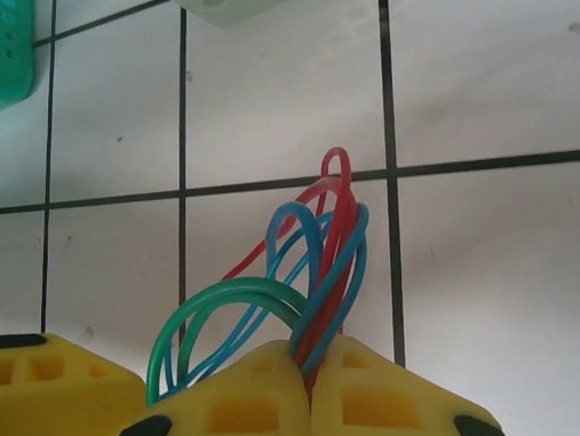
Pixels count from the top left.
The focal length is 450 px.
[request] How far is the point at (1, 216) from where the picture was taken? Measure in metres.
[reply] 0.278m
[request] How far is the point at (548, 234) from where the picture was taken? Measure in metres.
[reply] 0.141m
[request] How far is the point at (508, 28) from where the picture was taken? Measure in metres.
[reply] 0.149m
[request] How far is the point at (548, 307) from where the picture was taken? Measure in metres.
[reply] 0.140m
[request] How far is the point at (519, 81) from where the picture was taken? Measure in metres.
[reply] 0.146m
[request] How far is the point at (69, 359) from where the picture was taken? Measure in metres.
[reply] 0.138m
